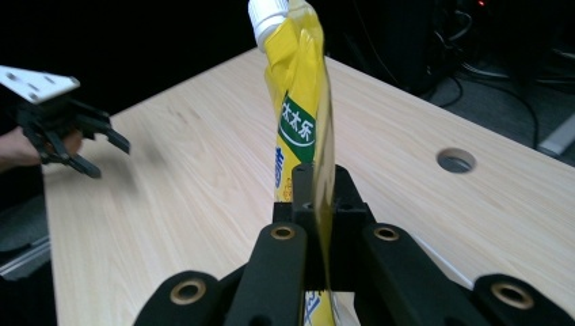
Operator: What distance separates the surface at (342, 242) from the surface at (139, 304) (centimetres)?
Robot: 35.2 centimetres
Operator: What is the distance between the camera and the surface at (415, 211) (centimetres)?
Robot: 36.3 centimetres
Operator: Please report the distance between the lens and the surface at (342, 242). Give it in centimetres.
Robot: 7.8 centimetres
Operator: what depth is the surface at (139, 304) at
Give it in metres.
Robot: 0.340 metres
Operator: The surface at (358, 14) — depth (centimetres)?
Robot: 146.3 centimetres
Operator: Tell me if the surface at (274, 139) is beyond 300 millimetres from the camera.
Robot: yes
